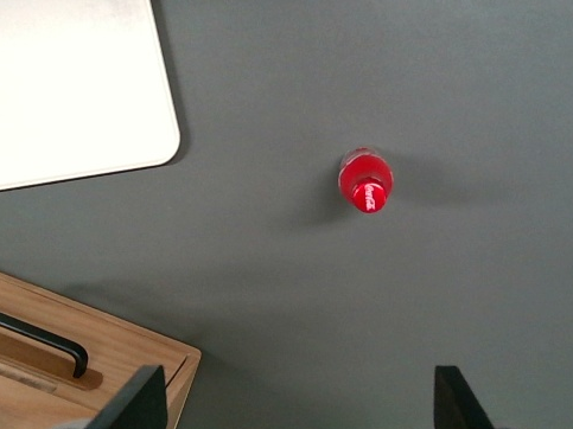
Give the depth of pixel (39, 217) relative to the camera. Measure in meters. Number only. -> 0.619
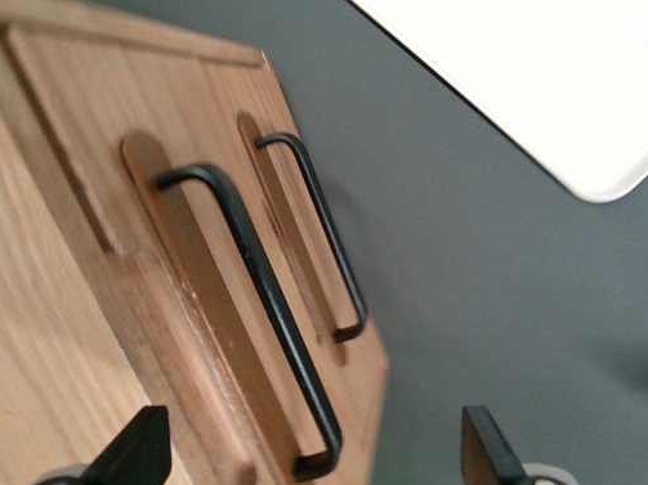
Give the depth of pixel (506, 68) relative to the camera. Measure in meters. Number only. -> 0.432
